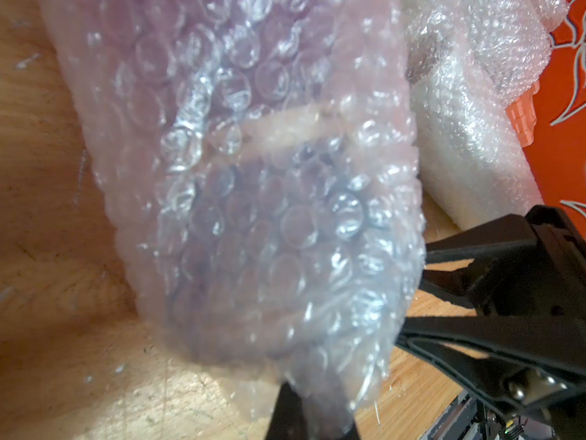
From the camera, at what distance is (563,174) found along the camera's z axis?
1.815 feet

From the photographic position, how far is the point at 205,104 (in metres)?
0.064

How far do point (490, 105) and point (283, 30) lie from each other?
21.6 centimetres

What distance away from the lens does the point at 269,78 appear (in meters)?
0.063

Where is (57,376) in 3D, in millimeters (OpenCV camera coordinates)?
(-84, 52, 111)

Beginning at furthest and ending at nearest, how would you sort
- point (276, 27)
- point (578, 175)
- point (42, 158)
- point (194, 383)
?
1. point (578, 175)
2. point (194, 383)
3. point (42, 158)
4. point (276, 27)

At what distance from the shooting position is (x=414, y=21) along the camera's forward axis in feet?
0.570

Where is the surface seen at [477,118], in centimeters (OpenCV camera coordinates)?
(14.1, -7.2, 19.9)

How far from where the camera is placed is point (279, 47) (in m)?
0.063

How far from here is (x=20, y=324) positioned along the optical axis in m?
0.106

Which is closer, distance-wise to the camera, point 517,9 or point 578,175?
point 517,9

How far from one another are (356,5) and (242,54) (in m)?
0.030

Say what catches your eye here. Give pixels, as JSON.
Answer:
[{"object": "pale band", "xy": [290, 127]}, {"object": "bubble wrap", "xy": [257, 189]}]

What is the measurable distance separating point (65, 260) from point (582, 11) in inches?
35.43

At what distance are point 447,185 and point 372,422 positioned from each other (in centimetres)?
19.1

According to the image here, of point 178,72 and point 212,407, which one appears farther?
point 212,407

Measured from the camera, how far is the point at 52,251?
0.111 metres

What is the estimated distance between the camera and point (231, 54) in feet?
0.205
